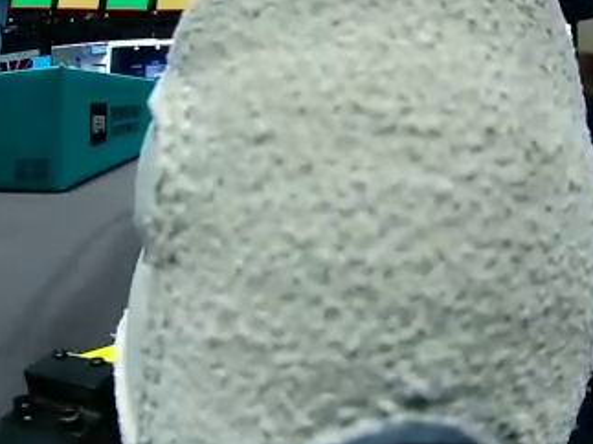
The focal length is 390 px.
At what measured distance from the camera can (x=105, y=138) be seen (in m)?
0.494

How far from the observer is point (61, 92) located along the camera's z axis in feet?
1.163

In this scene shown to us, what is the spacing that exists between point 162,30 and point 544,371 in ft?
18.082

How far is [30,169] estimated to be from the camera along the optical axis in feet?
1.221

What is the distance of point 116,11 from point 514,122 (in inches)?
222.97

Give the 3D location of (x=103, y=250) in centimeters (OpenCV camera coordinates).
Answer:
(-13.5, 2.1, 24.8)

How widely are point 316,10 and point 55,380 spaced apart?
3.53 inches

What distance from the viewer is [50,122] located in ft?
1.182

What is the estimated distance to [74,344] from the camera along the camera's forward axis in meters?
0.146

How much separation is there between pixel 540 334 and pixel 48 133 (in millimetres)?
460

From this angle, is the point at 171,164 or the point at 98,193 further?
the point at 98,193

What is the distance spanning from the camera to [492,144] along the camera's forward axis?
5.1 cm

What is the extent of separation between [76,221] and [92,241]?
2.35 inches

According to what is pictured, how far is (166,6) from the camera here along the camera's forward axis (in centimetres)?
448.5

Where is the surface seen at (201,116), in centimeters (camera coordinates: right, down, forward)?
(-1.5, -1.6, 5.8)

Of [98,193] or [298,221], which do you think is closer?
[298,221]

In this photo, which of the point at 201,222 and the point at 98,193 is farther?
the point at 98,193

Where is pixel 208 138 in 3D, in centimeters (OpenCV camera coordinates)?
(-1.4, -1.3, 5.7)

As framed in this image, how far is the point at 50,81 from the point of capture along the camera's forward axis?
0.346 metres

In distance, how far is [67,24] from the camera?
13.515 ft
